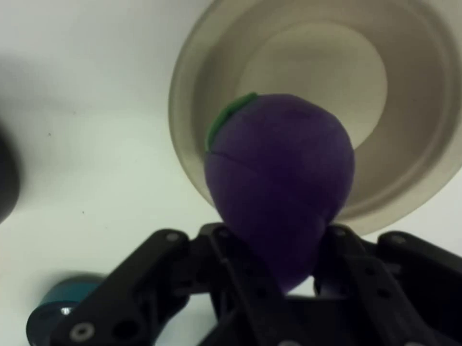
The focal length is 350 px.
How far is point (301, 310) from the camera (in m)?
0.091
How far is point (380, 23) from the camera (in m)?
0.180
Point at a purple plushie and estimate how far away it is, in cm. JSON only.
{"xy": [279, 158], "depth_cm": 12.6}
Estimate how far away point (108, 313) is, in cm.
8.8
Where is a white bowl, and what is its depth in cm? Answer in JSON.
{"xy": [417, 125], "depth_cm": 18.8}
